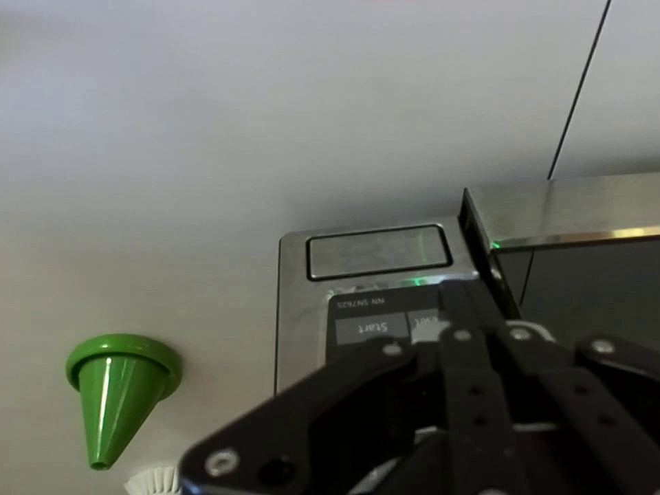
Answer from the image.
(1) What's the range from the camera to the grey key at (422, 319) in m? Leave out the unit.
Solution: 0.202
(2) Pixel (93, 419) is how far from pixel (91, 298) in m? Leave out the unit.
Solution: 0.072
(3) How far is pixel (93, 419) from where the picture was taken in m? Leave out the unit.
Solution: 0.311
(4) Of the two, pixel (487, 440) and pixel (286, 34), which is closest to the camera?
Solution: pixel (487, 440)
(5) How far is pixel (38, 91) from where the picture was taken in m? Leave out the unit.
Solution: 0.220
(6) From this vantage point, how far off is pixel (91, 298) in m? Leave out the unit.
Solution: 0.306
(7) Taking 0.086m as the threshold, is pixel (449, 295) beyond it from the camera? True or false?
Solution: true
